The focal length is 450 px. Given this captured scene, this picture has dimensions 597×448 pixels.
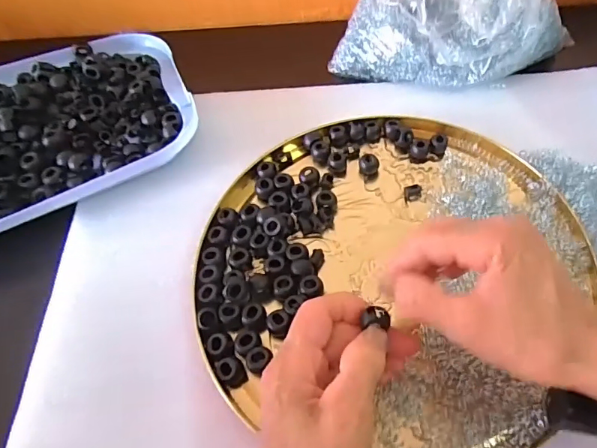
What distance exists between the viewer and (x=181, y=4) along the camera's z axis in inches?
20.50

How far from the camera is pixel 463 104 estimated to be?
1.406 feet

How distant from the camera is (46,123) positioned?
42.0 centimetres

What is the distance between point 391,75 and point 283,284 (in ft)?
0.81

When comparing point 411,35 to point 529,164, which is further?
point 411,35

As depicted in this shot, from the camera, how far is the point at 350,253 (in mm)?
352

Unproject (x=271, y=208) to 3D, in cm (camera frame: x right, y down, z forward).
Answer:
(-1.9, -1.2, 36.9)

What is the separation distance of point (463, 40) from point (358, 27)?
10.7 cm

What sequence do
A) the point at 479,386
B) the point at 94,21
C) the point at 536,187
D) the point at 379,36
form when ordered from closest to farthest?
the point at 479,386
the point at 536,187
the point at 379,36
the point at 94,21

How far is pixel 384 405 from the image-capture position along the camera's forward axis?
0.28 m

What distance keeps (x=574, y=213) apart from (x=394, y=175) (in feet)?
0.49

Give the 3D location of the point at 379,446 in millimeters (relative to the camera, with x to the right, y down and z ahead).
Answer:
(52, 137, 273)

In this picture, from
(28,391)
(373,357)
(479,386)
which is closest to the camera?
(373,357)

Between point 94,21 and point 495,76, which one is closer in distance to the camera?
point 495,76

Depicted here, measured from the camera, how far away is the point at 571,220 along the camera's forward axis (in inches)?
13.12

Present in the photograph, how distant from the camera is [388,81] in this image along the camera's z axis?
45.0cm

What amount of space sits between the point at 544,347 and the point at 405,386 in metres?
0.12

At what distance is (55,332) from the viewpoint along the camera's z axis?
339 mm

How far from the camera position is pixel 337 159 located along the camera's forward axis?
39.0 cm

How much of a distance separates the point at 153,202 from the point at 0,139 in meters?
0.12

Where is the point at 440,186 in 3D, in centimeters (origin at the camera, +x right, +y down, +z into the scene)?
(12.4, -3.2, 37.2)

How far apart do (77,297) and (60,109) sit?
0.18 metres
